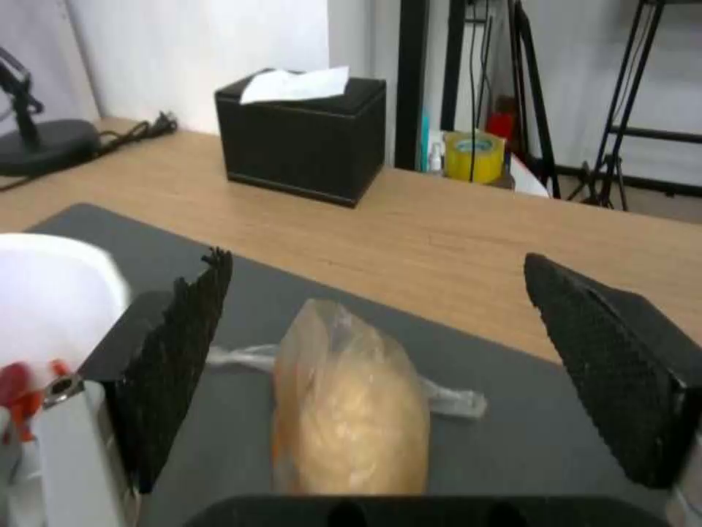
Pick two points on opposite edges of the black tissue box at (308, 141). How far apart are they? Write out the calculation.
Real size ~ 21.0 cm
Edges: (222, 139), (384, 143)
Size in the image = sqrt((384 - 222)**2 + (143 - 139)**2) = 162 px
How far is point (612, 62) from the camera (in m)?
2.202
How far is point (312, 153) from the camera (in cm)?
41.7
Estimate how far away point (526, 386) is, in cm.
25.2
